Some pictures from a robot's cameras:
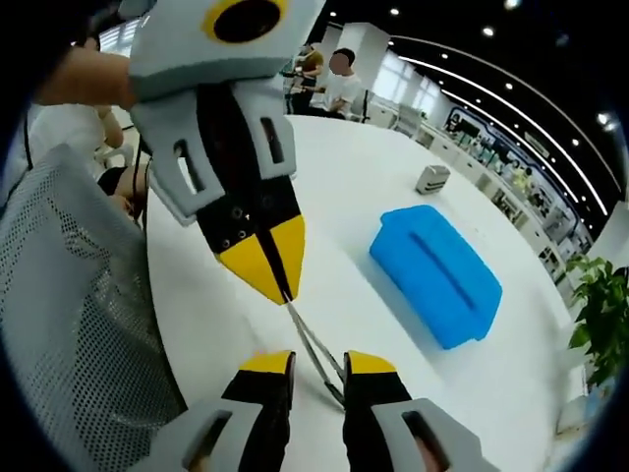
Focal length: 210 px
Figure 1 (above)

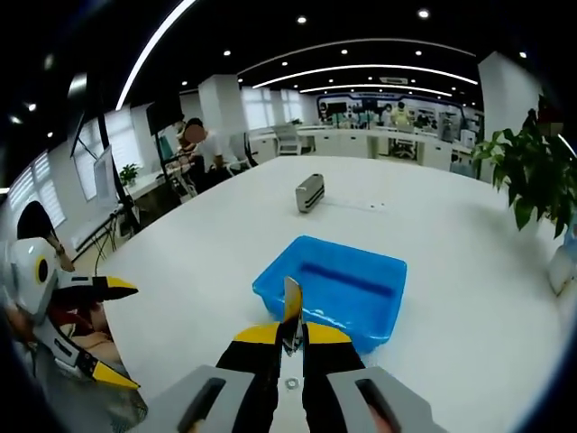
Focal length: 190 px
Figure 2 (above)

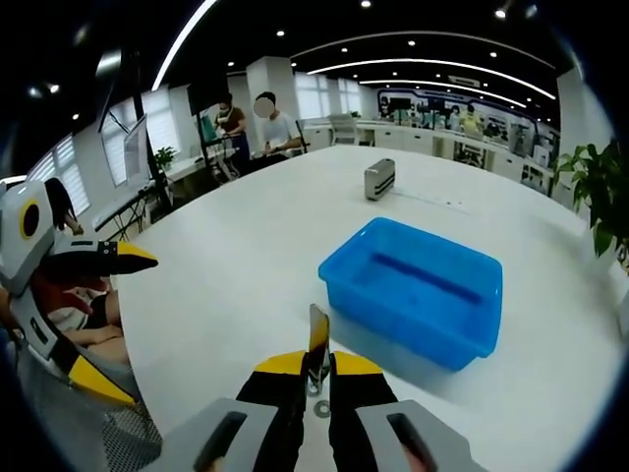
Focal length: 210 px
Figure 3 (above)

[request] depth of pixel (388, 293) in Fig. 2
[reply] About 233 mm from the camera.
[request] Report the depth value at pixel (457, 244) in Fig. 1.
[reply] About 236 mm.
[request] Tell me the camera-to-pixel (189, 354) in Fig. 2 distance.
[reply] Close to 187 mm.
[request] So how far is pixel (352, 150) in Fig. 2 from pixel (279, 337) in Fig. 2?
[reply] About 2495 mm, straight-line.
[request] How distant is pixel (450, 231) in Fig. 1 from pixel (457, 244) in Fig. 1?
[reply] Close to 20 mm.
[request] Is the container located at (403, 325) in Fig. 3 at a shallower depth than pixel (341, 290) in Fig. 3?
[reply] yep
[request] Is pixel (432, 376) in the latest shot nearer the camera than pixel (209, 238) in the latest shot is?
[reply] yep
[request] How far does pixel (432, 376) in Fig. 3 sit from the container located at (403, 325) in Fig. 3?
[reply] Roughly 60 mm.
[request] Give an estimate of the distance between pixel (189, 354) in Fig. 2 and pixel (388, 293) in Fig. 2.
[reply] roughly 286 mm
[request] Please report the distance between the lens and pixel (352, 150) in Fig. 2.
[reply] 2201 mm.
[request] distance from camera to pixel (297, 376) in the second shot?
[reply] About 162 mm from the camera.
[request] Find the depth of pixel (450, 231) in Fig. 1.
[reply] It's about 242 mm away.
